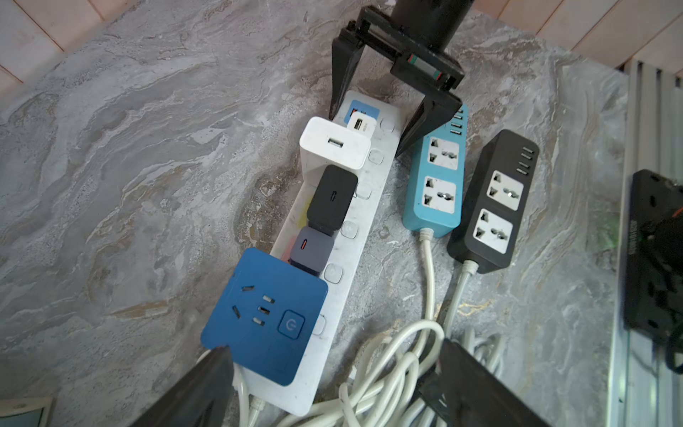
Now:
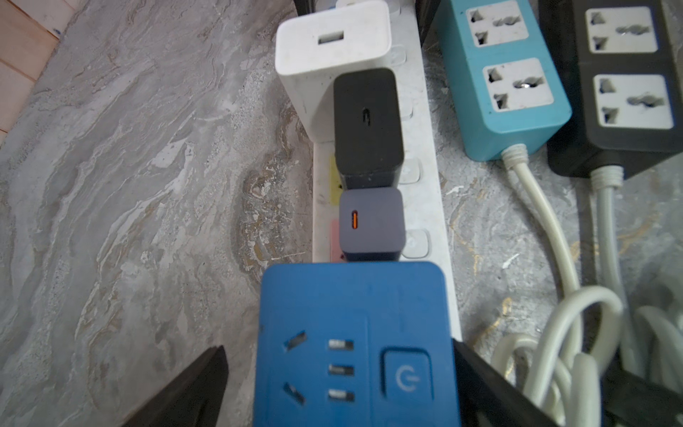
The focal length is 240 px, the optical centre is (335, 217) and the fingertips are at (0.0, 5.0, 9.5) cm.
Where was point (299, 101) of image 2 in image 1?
[305, 161]
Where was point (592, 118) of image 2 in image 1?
[470, 231]
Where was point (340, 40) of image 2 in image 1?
[340, 146]
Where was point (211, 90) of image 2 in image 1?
[254, 103]
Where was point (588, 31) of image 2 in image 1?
[490, 182]
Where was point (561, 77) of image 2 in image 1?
[465, 200]
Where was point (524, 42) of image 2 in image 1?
[453, 172]
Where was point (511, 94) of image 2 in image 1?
[433, 198]
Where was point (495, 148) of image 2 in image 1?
[417, 226]
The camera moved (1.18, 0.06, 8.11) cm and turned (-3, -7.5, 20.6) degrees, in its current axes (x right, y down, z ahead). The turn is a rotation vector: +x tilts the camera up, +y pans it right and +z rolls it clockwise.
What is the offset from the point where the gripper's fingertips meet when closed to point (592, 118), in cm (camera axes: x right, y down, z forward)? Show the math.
Same point in image 1: (470, 231)
Lens distortion: small
With the camera's turn undone = (470, 231) rotated by (3, 7.5, -20.6) degrees = (508, 161)
Shift in x = 508 - 592 = -84 px
Pixels from centre = 508 - 335 = 173 px
Depth = (focal length * move right - pixels from centre * move ahead) / shift = (240 * 1.18 - 173 * 8.11) / (-84) = (283.2 - 1403.03) / (-84) = -1119.83 / (-84) = 13.3 cm
Right of the camera ~ 14.3 cm
Down from the camera ~ -5.2 cm
Offset = (right, down, depth) - fingertips = (14.3, -5.2, 13.3) - (0.0, 5.0, 9.5) = (14.3, -10.2, 3.8) cm
If I closed now, would that point be between the fingertips? no
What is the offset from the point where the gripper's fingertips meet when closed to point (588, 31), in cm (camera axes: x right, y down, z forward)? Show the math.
Same point in image 1: (490, 182)
Lens distortion: small
With the camera's turn undone = (490, 182) rotated by (3, 7.5, -20.6) degrees = (513, 101)
Shift in x = 513 - 588 = -75 px
Pixels from centre = 513 - 335 = 178 px
Depth = (focal length * move right - pixels from centre * move ahead) / shift = (240 * 1.18 - 178 * 8.11) / (-75) = (283.2 - 1443.58) / (-75) = -1160.38 / (-75) = 15.5 cm
Right of the camera ~ 16.4 cm
Down from the camera ~ -11.3 cm
Offset = (right, down, depth) - fingertips = (16.4, -11.3, 15.5) - (0.0, 5.0, 9.5) = (16.4, -16.3, 6.0) cm
If I closed now, would that point be between the fingertips? no
